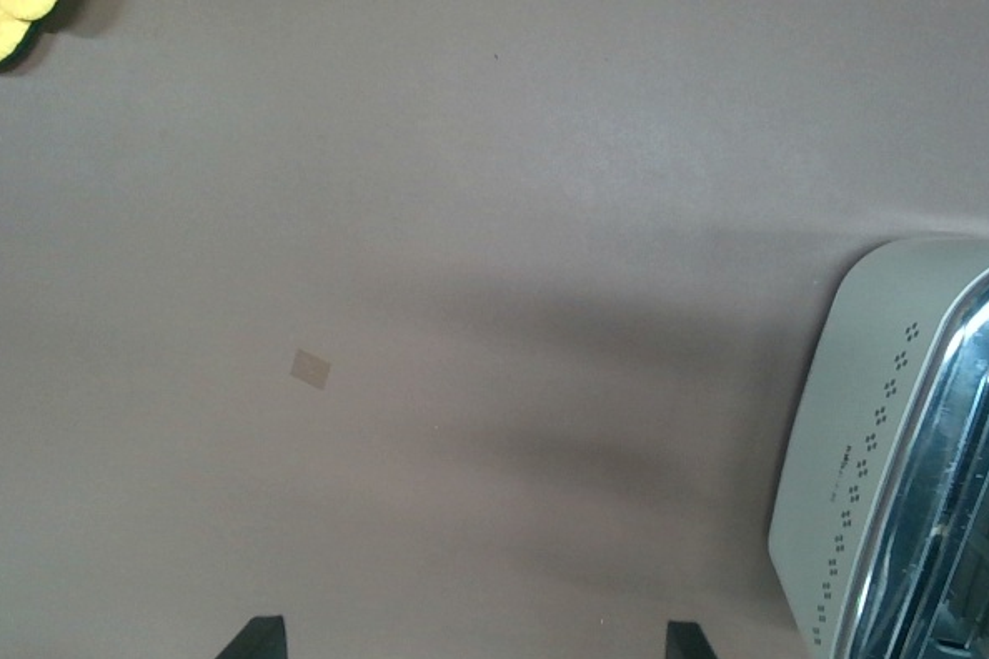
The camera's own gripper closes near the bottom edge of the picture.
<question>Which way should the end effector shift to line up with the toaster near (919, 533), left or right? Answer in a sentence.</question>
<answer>To center on the toaster near (919, 533), the arm must translate right.</answer>
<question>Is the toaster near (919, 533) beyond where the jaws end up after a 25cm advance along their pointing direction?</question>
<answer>No.</answer>
